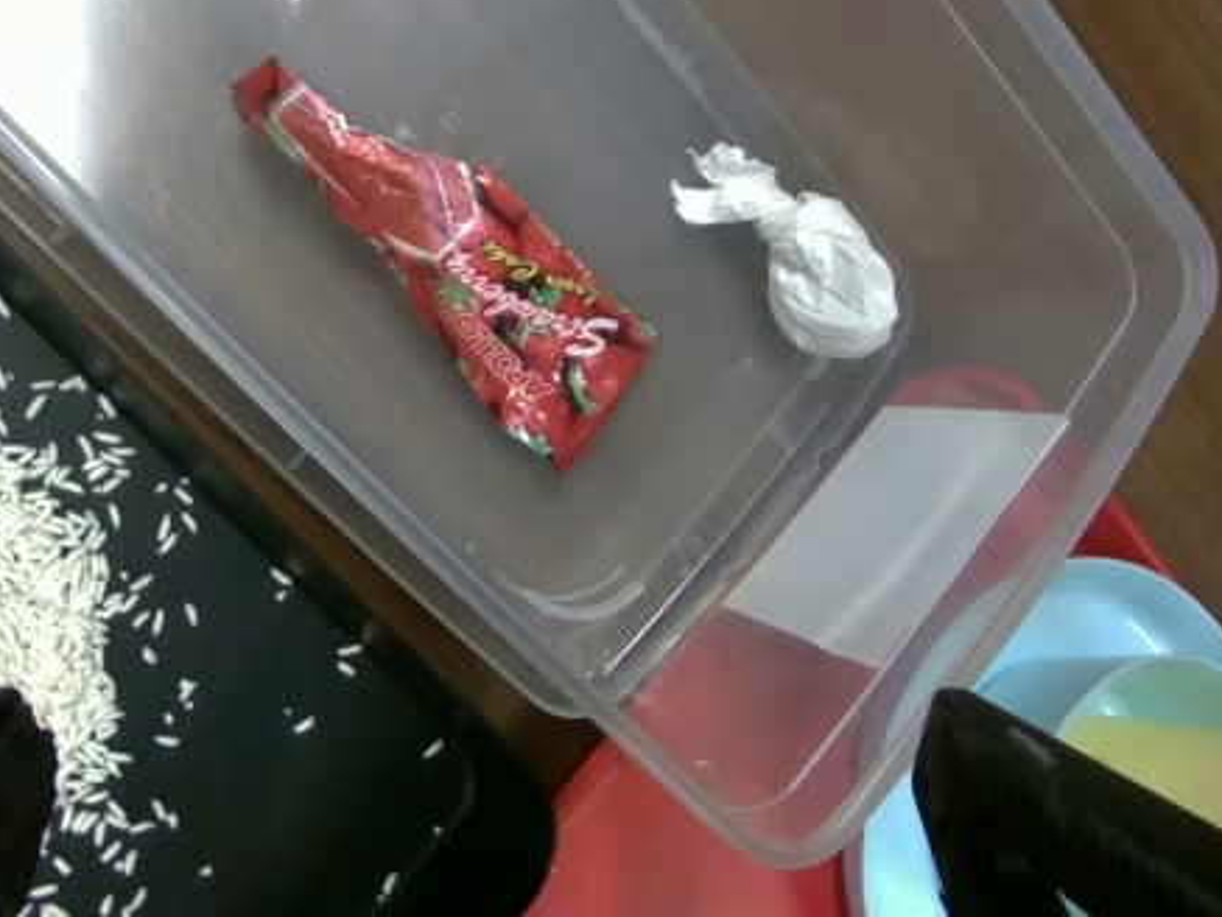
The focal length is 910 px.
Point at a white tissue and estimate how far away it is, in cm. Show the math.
Position in the image: (834, 306)
Endpoints: (709, 152), (882, 346)
Size in the image = √((882 − 709)² + (346 − 152)²) = 260 px
Real size ≈ 7.9 cm
Depth = focal length × real size / size in the image = 910 × 7.9 / 260 = 27.6 cm
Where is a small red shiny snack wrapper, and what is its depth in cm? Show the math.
Position in the image: (549, 342)
Endpoints: (261, 67), (610, 410)
Size in the image = √((610 − 261)² + (410 − 67)²) = 489 px
Real size ≈ 13.4 cm
Depth = focal length × real size / size in the image = 910 × 13.4 / 489 = 24.9 cm
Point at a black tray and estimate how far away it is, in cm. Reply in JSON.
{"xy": [311, 809], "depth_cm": 24.7}
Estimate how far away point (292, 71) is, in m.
0.253
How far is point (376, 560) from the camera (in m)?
0.253
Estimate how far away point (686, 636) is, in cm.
27.0
